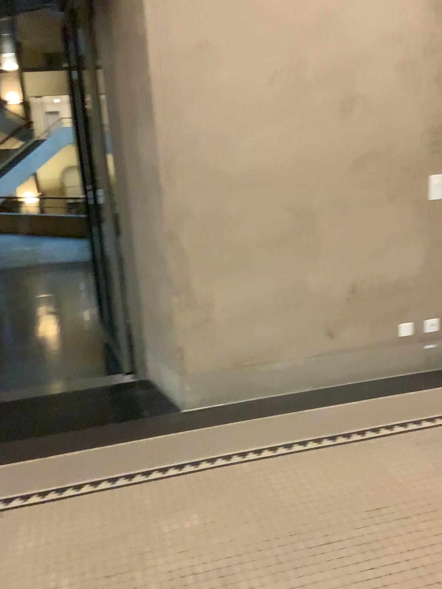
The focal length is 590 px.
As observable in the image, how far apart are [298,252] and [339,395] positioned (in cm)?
90

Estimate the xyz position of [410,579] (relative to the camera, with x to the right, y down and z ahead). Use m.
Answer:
(0.66, 0.99, 2.01)

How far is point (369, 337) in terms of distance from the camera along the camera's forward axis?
3.65 meters

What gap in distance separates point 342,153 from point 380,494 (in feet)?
6.08

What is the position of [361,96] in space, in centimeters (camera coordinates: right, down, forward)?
(78, -111, 328)

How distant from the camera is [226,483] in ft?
8.82

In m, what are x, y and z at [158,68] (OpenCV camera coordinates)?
(-0.32, -1.16, 3.03)

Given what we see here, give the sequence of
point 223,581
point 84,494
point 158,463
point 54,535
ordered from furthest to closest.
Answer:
1. point 158,463
2. point 84,494
3. point 54,535
4. point 223,581

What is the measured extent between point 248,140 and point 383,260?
3.62 feet

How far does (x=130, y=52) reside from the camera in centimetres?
309

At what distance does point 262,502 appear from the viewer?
2.53 meters

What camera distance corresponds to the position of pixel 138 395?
12.3 ft

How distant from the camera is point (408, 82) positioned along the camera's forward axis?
333 centimetres

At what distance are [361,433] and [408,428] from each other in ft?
0.82

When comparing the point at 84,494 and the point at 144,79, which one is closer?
the point at 84,494

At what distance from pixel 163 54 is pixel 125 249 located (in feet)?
3.75

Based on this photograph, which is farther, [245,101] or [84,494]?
[245,101]

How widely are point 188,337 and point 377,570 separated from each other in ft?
5.50

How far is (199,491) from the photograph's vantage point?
2637 mm

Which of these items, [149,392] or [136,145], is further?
[149,392]

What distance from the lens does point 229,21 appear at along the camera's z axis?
3018 mm

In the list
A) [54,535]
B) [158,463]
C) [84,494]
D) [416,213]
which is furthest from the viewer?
[416,213]

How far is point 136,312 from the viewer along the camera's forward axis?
3759 mm
